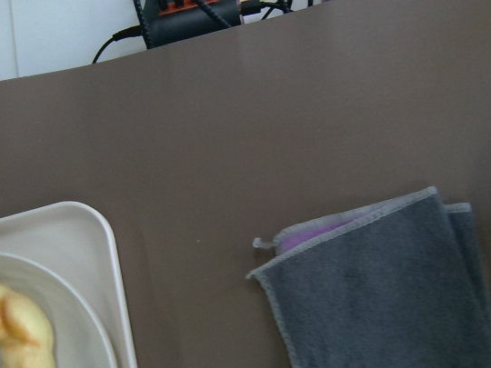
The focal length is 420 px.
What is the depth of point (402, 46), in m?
0.32
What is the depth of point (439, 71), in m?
0.31
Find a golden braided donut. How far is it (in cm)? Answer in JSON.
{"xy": [10, 318], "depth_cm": 29.5}
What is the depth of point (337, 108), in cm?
31.7
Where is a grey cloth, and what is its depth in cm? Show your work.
Pixel: (374, 288)
Endpoints: (278, 328), (482, 284)
Span in pixels = √((482 − 278)² + (328 − 284)²) = 209 px
Actual span ≈ 14.0 cm
Depth = focal length × actual span / span in pixels = 420 × 14.0 / 209 = 28.1 cm
